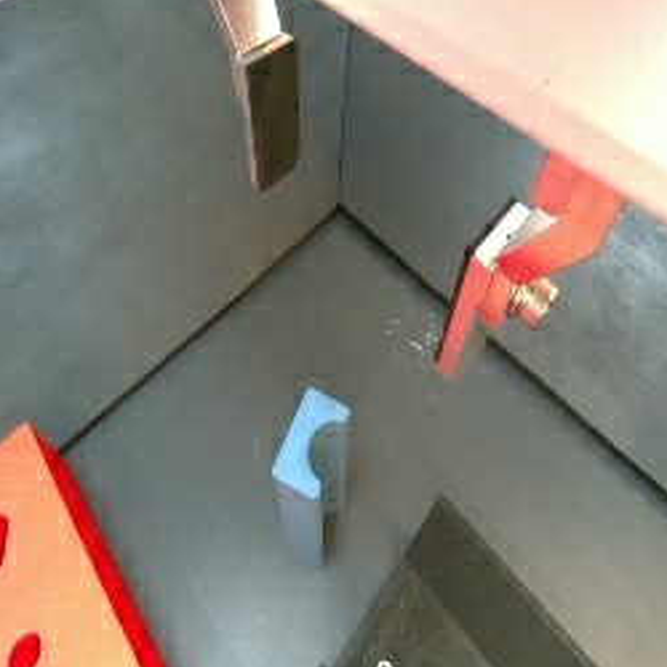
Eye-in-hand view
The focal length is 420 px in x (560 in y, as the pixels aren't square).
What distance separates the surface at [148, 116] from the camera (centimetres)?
31.3 cm
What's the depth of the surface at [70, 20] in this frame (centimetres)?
28.4 cm
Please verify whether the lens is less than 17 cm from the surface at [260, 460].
no
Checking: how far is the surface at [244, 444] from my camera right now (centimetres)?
30.4 cm
